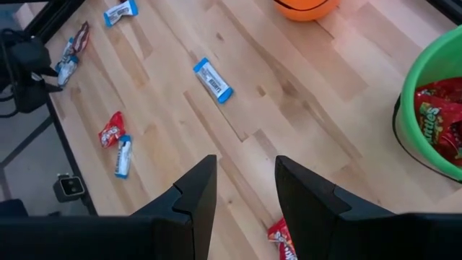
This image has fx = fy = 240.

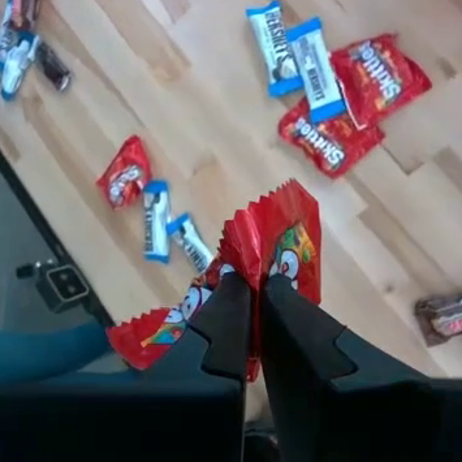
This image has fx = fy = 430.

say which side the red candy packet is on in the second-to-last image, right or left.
left
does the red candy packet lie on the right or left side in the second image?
left
